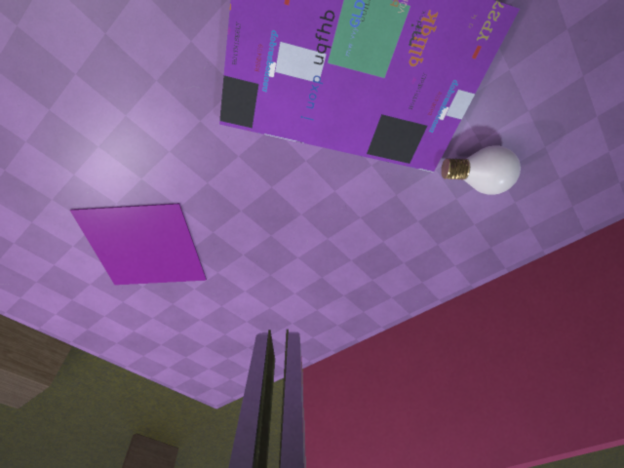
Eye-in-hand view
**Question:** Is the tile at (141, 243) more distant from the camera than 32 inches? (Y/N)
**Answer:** N

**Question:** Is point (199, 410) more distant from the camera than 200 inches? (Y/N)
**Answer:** N

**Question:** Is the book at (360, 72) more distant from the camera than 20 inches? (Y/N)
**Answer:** N

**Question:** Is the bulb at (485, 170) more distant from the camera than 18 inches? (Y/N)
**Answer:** N

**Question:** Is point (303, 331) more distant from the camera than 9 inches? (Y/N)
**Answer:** Y

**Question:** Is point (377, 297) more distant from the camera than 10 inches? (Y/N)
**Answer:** Y

